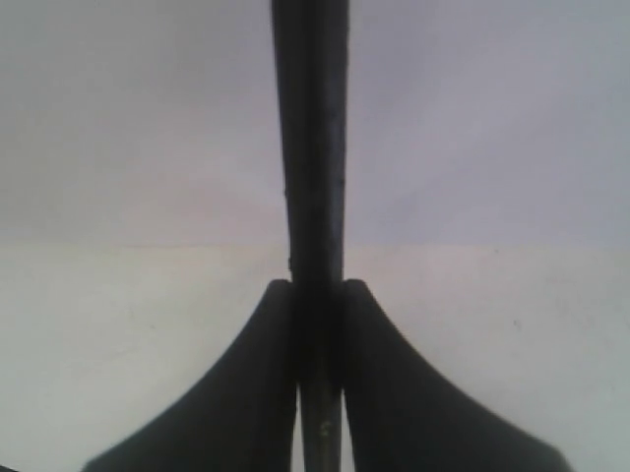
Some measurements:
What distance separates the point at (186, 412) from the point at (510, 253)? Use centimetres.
Somewhere around 10.6 cm.
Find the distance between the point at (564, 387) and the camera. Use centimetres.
It's roughly 19.2 cm from the lens.
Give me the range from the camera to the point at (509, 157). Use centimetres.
Approximately 12.0 cm.
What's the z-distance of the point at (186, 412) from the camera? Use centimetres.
6.8 cm from the camera.
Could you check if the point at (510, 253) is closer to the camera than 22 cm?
Yes
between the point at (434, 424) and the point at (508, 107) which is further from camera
The point at (508, 107) is farther.
